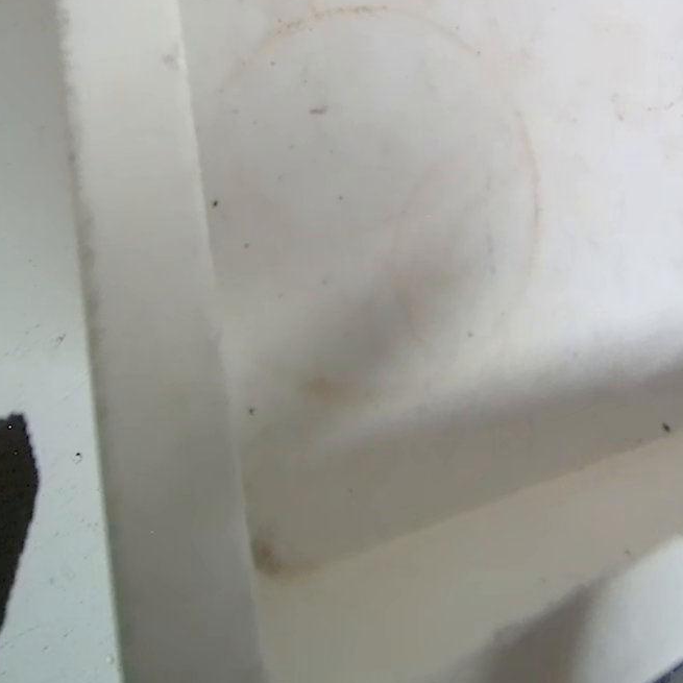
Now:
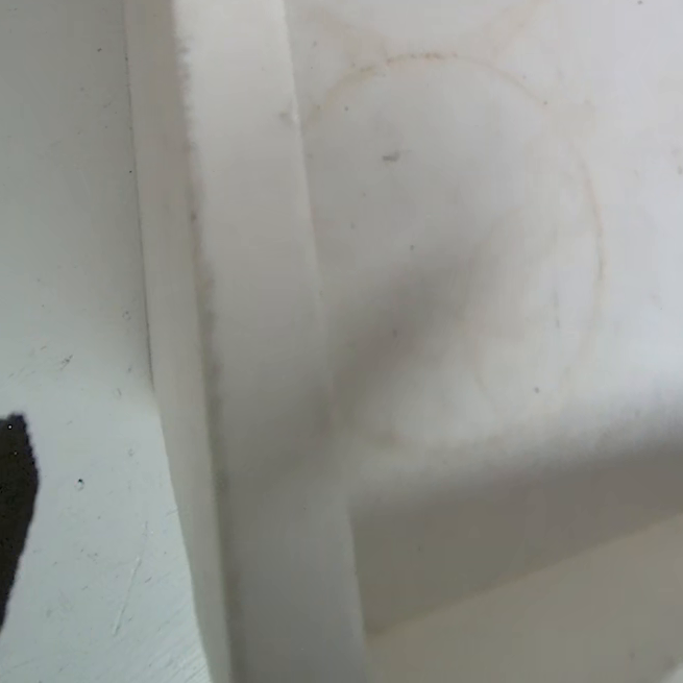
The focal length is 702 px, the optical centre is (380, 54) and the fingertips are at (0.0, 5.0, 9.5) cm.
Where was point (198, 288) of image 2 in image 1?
[79, 228]
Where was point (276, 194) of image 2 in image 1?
[161, 137]
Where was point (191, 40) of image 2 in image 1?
out of view
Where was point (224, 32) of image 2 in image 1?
out of view
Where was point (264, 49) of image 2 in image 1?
out of view
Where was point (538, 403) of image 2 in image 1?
[472, 347]
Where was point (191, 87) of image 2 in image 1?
[69, 31]
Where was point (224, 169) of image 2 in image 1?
[104, 112]
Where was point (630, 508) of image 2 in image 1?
[567, 448]
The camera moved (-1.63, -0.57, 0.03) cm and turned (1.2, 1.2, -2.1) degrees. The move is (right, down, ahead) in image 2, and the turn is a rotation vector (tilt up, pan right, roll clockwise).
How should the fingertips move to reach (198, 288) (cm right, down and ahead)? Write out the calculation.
In image 1: (79, 228)
Lens distortion: small
Corrected for the turn = (79, 228) rotated by (-1.2, -1.2, 2.1) degrees = (53, 234)
Shift in x = 53 - 198 = -145 px
Pixels from centre = 53 - 380 = -327 px
Depth = (focal length × move right - pixels from centre × move ahead) / shift = (702 × (-1.63) - (-327) × 0.03) / (-145) = (-1144.26 - (-9.81)) / (-145) = -1134.45 / (-145) = 7.8 cm
Right of the camera ≈ -2.0 cm
Down from the camera ≈ 2.4 cm
Offset = (right, down, depth) - fingertips = (-2.0, 2.4, 7.8) - (0.0, 5.0, 9.5) = (-2.0, -2.6, -1.7) cm
Would closing now pinch that exact spot? no
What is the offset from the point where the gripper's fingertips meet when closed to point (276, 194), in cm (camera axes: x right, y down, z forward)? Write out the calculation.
In image 1: (161, 137)
Lens distortion: small
Corrected for the turn = (161, 137) rotated by (-1.2, -1.2, 2.1) degrees = (141, 144)
Shift in x = 141 - 276 = -135 px
Pixels from centre = 141 - 380 = -239 px
Depth = (focal length × move right - pixels from centre × move ahead) / shift = (702 × (-1.63) - (-239) × 0.03) / (-135) = (-1144.26 - (-7.17)) / (-135) = -1137.09 / (-135) = 8.4 cm
Right of the camera = (x - centre x) × depth / focal length = (276 - 380) × 8.4 / 702 = -1.2 cm
Down from the camera = (y - centre y) × depth / focal length = (194 - 54) × 8.4 / 702 = 1.7 cm
Offset = (right, down, depth) - fingertips = (-1.2, 1.7, 8.4) - (0.0, 5.0, 9.5) = (-1.2, -3.3, -1.1) cm
Would closing now pinch that exact spot? no
